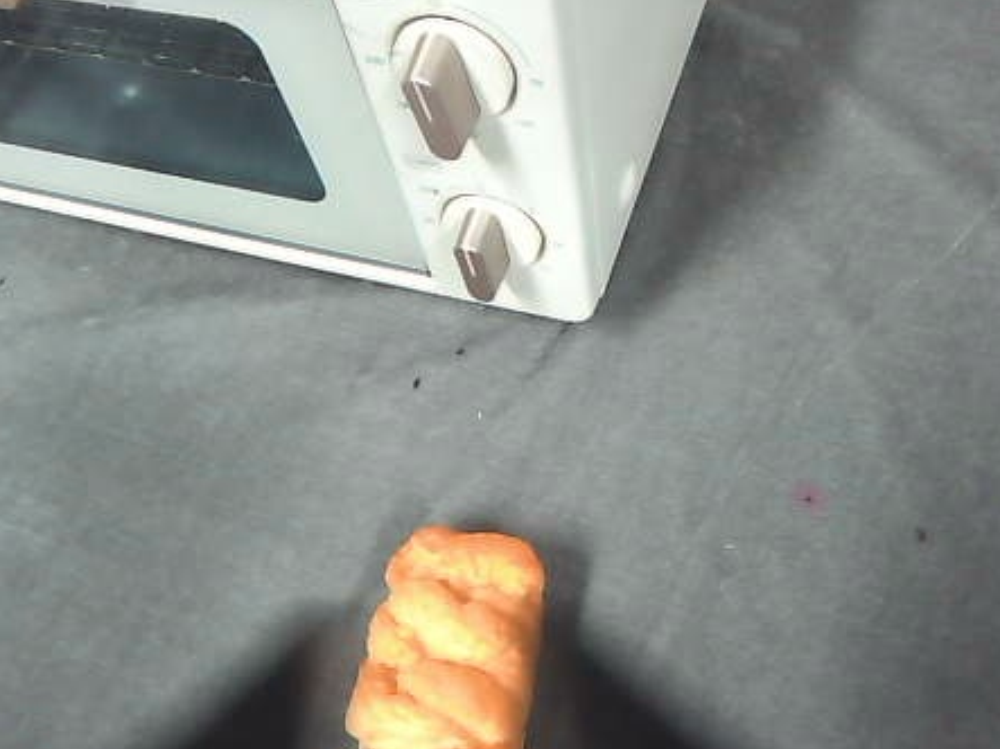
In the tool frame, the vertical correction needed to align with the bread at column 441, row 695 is 13.5cm down.
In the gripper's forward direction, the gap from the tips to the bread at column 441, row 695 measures 15.8cm.
